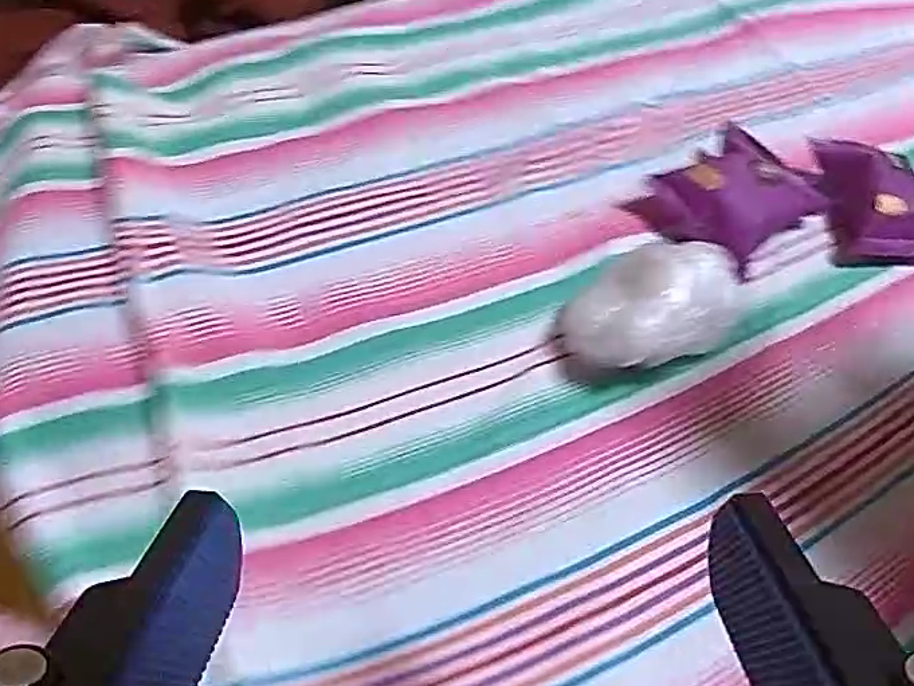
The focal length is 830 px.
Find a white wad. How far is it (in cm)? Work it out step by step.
Position in the image: (647, 309)
Endpoints: (555, 332), (741, 279)
Apparent size = sqrt((741 - 555)^2 + (332 - 279)^2) = 193 px
Physical size: about 6.7 cm
Distance from the camera = focal length * physical size / apparent size = 830 * 6.7 / 193 = 28.8 cm
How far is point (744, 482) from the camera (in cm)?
25.1
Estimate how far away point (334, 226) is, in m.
0.318
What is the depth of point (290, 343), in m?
0.277
